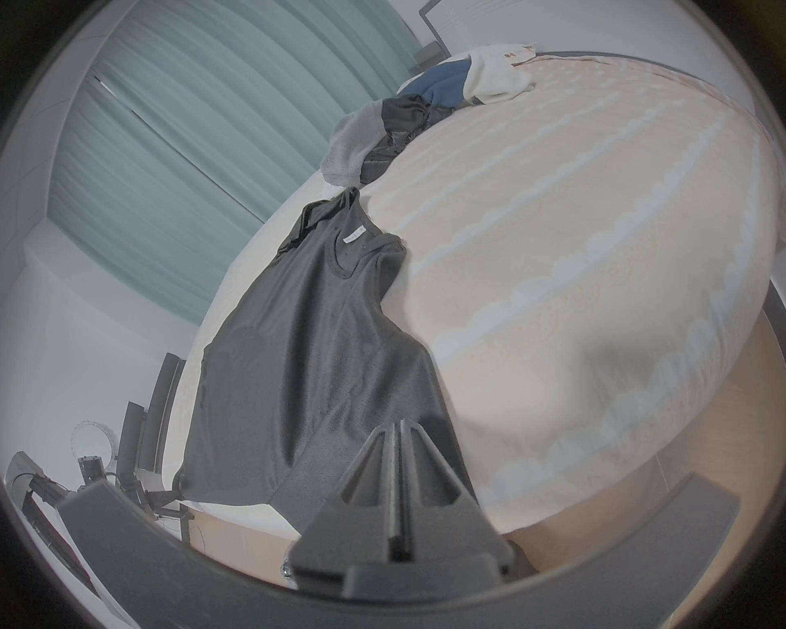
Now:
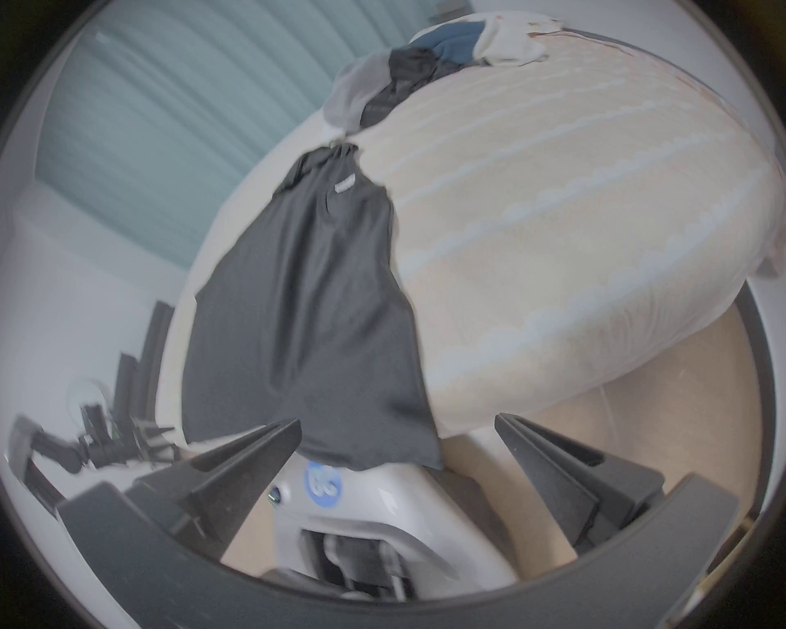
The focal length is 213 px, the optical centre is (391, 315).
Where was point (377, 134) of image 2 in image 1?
[380, 187]
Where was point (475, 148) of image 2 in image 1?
[497, 190]
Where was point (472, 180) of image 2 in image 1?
[503, 229]
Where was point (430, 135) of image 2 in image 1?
[442, 180]
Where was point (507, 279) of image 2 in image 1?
[574, 362]
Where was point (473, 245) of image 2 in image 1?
[523, 317]
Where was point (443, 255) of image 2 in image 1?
[486, 333]
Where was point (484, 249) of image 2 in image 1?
[538, 321]
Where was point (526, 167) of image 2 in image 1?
[563, 208]
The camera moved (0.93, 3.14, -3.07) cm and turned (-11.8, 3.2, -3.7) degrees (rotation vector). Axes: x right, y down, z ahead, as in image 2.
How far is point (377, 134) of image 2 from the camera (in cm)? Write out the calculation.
Same point in image 1: (380, 187)
Lens distortion: too large to triangulate
Depth by eye ≈ 28.4 cm
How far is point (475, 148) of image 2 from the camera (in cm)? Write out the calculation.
Same point in image 1: (497, 190)
Lens distortion: too large to triangulate
Depth by eye ≈ 16.9 cm
